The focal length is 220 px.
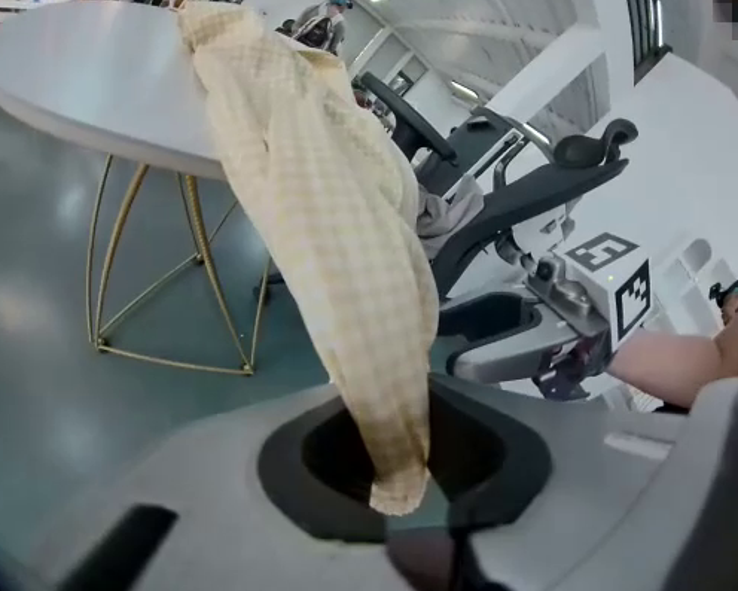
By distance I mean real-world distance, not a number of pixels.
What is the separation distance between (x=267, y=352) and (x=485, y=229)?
74.0cm

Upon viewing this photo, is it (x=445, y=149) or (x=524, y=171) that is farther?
(x=524, y=171)

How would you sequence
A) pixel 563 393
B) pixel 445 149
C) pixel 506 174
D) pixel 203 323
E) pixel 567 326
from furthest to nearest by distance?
1. pixel 506 174
2. pixel 203 323
3. pixel 445 149
4. pixel 563 393
5. pixel 567 326

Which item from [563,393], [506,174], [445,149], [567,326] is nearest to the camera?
[567,326]

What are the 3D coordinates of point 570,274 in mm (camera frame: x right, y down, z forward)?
(172, -13, 150)

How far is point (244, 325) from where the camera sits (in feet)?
2.33

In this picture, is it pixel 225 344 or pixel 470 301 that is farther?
pixel 225 344

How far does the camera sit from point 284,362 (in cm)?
73.1

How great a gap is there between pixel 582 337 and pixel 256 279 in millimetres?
922

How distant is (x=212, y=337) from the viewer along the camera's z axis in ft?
2.08

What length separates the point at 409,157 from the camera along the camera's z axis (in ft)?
1.27

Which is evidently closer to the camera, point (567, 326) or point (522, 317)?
point (567, 326)

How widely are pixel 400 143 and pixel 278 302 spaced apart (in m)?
0.69

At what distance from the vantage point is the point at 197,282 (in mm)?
678

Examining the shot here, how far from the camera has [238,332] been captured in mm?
685

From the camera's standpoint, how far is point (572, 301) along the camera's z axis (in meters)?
0.14

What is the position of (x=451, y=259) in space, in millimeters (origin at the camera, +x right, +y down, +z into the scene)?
(211, -89, 544)

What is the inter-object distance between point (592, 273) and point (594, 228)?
2.10 m

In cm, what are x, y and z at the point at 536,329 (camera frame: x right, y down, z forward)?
(12.5, 2.9, 14.5)

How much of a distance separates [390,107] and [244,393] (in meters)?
0.79

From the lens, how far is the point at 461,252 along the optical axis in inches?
20.88

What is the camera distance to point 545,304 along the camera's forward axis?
0.16m

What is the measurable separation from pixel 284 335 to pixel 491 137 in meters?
1.21
